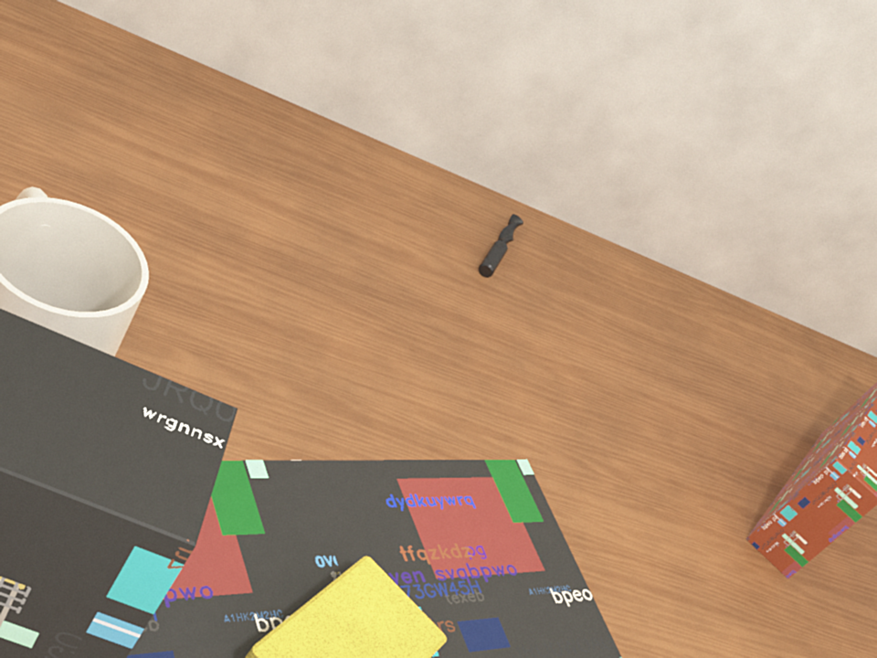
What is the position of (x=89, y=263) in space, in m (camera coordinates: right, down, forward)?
(-0.170, -0.032, 0.570)

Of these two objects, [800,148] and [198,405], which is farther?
[800,148]

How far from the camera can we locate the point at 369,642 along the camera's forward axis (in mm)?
548

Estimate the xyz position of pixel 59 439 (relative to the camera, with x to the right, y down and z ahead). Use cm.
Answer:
(-11.9, 3.5, 36.9)

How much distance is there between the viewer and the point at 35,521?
366 millimetres

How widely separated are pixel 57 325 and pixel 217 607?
0.502ft

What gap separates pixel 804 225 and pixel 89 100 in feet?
1.883

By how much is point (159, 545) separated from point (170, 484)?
0.020 metres

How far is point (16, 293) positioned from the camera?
496 millimetres

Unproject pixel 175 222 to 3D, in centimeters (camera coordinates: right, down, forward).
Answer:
(-16.3, -6.6, 72.8)

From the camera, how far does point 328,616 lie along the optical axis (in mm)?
546

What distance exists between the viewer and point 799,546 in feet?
2.515

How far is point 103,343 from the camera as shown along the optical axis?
52.8 cm

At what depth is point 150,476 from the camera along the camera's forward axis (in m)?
0.376

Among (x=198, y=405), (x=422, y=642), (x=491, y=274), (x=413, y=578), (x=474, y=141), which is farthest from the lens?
(x=474, y=141)

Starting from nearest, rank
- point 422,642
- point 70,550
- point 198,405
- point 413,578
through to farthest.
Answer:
point 70,550 → point 198,405 → point 422,642 → point 413,578

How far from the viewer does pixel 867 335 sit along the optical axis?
1.055 meters

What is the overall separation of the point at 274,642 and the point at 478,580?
0.504 feet

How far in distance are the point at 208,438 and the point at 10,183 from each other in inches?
13.84

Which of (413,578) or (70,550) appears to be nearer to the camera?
(70,550)

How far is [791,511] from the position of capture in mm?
761

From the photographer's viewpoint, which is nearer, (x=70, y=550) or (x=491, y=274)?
(x=70, y=550)

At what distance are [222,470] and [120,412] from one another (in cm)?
22.6
